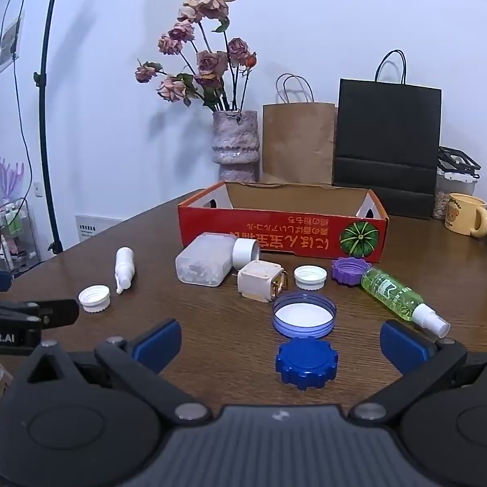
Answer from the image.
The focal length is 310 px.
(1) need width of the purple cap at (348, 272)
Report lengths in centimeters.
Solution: Around 4.4 cm across.
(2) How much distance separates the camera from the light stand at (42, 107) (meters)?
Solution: Looks like 0.660 m.
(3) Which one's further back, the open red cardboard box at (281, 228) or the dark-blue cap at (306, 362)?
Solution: The open red cardboard box is the farther one.
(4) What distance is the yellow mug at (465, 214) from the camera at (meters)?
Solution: The camera is 0.593 m from the yellow mug at (465, 214).
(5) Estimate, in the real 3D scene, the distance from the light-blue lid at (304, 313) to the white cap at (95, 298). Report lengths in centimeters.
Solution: About 24.8 cm.
